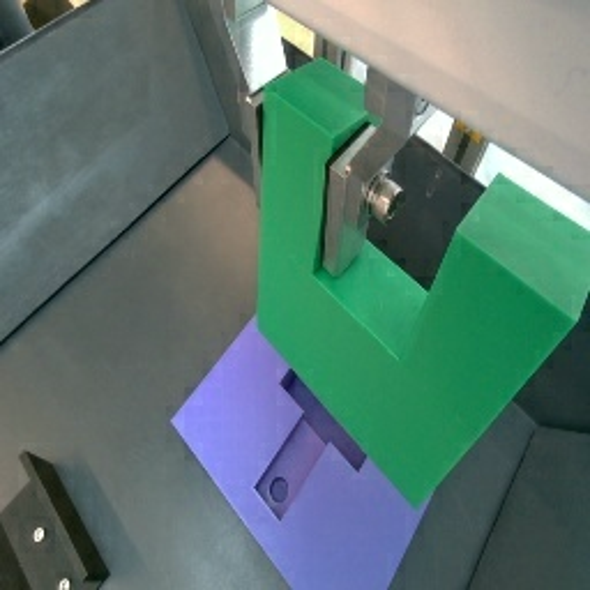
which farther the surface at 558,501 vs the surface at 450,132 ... The surface at 450,132.
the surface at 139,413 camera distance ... 42.5 cm.
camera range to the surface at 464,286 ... 9.7 cm.
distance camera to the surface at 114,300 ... 48.2 cm.
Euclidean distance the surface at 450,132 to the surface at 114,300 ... 45.3 cm.
